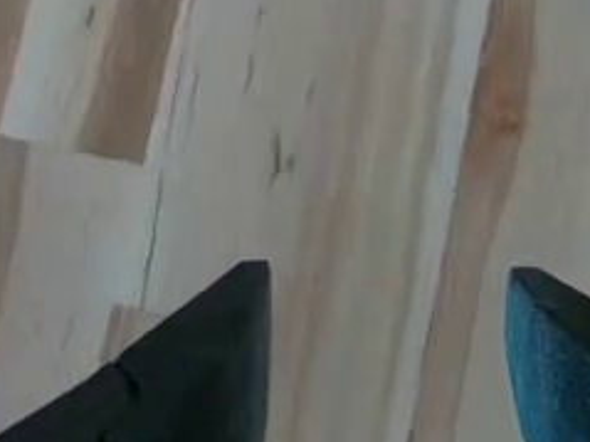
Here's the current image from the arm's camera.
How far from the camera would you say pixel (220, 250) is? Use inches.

Depth: 9.1 inches.

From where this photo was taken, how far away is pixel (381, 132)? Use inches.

Close to 9.0 inches.

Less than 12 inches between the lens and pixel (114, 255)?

Yes.

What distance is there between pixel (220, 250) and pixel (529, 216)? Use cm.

I'd say 8.8 centimetres.

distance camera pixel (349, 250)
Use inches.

Looks like 9.0 inches.

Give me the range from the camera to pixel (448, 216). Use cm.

Close to 22.6 centimetres.

